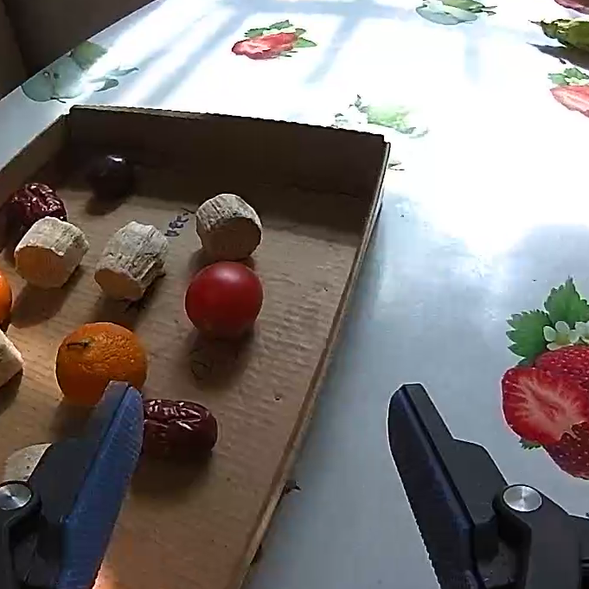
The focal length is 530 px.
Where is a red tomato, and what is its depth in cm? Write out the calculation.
Pixel: (220, 298)
Opposite edges: (185, 299), (262, 299)
Apparent span = 262 - 185 = 77 px
Actual span ~ 3.0 cm
Depth = focal length * actual span / apparent span = 530 * 3.0 / 77 = 20.6 cm
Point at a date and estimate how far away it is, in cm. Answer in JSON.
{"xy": [182, 432], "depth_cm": 17.1}
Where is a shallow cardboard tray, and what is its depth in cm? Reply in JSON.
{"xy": [186, 536], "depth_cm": 15.9}
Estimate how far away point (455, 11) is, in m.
0.456
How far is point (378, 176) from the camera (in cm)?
23.4
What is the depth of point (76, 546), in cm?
6.9
